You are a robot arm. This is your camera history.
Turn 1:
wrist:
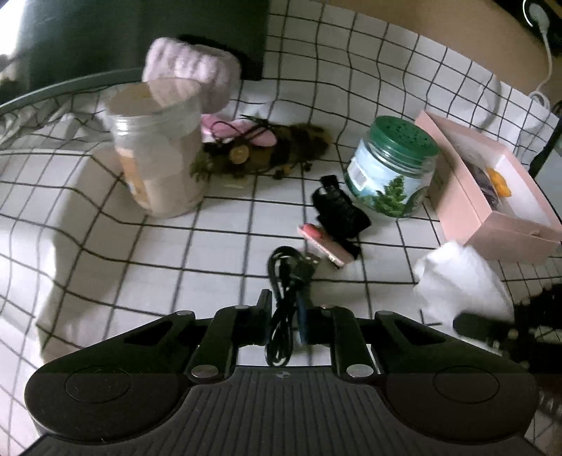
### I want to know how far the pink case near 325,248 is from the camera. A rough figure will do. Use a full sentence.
In camera coordinates, the pink case near 325,248 has a depth of 21 centimetres.

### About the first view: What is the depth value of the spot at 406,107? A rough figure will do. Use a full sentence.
The camera is separated from the spot at 406,107 by 33 centimetres.

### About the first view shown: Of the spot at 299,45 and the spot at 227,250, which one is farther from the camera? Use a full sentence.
As for the spot at 227,250 and the spot at 299,45, the farther away is the spot at 299,45.

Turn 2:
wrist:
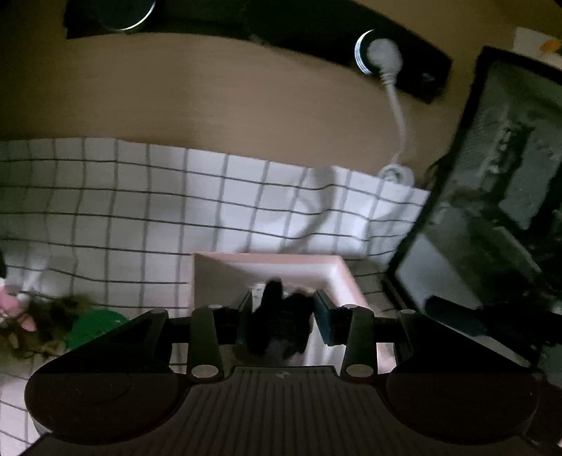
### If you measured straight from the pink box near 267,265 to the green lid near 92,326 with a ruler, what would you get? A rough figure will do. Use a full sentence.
The segment joining the pink box near 267,265 and the green lid near 92,326 has a length of 22 centimetres.

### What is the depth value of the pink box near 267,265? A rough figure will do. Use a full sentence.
From where the picture was taken, the pink box near 267,265 is about 33 centimetres away.

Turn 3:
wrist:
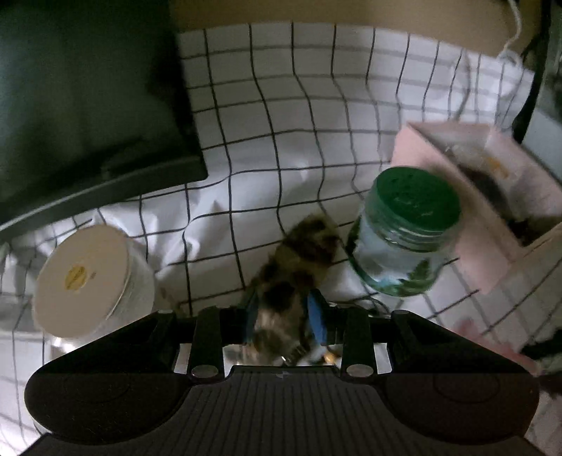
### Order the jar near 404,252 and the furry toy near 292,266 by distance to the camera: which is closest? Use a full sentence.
Out of the jar near 404,252 and the furry toy near 292,266, closest to the camera is the jar.

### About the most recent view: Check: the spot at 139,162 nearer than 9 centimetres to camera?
no

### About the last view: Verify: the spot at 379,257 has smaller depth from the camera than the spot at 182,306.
yes

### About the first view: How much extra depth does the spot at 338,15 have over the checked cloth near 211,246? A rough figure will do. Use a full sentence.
How much farther the spot at 338,15 is than the checked cloth near 211,246 from the camera: 6 centimetres.

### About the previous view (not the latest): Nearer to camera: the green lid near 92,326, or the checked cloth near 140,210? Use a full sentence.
From the camera's viewpoint, the closer of the green lid near 92,326 and the checked cloth near 140,210 is the green lid.

